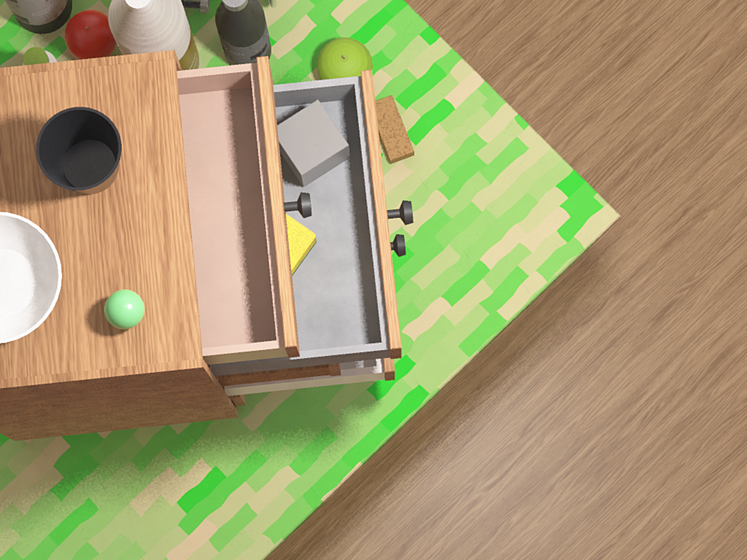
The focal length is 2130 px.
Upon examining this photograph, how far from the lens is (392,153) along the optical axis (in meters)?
2.64

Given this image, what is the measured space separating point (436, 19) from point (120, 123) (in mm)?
1347

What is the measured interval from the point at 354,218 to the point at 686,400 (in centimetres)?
114.5

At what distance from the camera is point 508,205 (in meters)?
2.65

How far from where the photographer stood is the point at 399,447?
3332 mm

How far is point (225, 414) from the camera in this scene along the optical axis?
256.1cm

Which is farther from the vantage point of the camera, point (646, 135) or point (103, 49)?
point (646, 135)

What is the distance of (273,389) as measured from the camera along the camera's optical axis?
2.49m

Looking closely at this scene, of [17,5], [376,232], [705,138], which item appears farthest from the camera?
[705,138]

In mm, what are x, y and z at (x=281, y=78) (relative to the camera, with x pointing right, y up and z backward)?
(-115, 254, -2679)

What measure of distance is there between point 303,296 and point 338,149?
0.17 metres

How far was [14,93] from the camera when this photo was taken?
2.19 metres

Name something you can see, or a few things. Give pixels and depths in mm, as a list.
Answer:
- bolt (197, 4): 2683 mm
- block (311, 143): 2301 mm

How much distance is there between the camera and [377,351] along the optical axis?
226.8 cm

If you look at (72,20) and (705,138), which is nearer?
(72,20)

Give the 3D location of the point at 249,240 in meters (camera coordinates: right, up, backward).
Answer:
(-0.131, 0.041, -2.250)

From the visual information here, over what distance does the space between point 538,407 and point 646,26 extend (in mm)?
646

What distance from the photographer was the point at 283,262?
2164mm
